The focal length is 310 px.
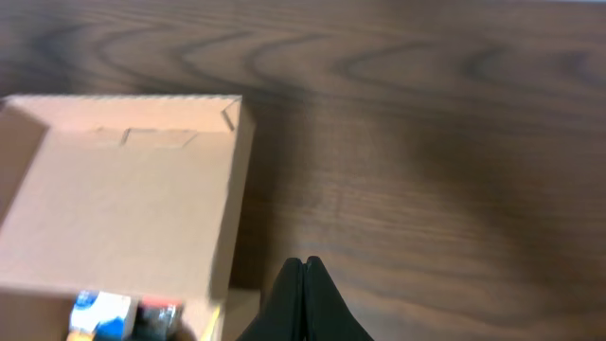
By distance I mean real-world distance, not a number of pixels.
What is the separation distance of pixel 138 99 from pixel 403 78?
0.830 feet

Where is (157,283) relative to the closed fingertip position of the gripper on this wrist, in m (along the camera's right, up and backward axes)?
(-0.095, -0.042, -0.110)

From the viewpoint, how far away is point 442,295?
26.8cm

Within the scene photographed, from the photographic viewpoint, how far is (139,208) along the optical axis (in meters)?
0.223

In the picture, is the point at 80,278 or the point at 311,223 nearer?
the point at 80,278

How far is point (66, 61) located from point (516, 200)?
534 mm

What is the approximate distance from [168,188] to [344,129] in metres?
0.179

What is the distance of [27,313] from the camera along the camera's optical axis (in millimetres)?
258

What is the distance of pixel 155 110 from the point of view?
0.752 feet

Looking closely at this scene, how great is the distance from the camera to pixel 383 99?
12.62 inches

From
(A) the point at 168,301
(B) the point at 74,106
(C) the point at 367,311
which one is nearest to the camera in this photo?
(A) the point at 168,301

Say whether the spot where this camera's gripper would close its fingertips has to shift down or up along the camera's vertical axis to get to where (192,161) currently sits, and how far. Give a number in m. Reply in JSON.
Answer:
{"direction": "up", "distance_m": 0.041}

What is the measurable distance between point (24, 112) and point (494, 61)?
436 mm

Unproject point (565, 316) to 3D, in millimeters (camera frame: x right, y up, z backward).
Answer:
(220, -123, -253)

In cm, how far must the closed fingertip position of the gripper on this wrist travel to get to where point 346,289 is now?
20.4

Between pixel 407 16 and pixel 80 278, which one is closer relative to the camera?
pixel 80 278

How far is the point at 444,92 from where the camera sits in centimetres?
31.4

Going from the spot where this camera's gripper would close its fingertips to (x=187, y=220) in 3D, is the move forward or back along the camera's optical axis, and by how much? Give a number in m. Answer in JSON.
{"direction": "forward", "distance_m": 0.120}

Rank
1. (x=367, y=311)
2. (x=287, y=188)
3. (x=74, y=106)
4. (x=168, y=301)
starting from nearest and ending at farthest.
(x=168, y=301), (x=74, y=106), (x=367, y=311), (x=287, y=188)

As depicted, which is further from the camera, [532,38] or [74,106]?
[532,38]

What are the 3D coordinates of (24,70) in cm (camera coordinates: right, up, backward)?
(-35.5, 12.7, -39.2)

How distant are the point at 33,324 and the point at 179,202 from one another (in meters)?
0.186

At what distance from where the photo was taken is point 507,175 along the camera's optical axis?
0.286 meters

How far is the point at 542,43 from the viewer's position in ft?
1.030

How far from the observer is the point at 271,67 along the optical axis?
348 millimetres

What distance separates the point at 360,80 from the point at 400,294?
8.47 inches

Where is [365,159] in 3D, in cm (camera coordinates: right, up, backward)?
(6.6, 0.9, -30.7)
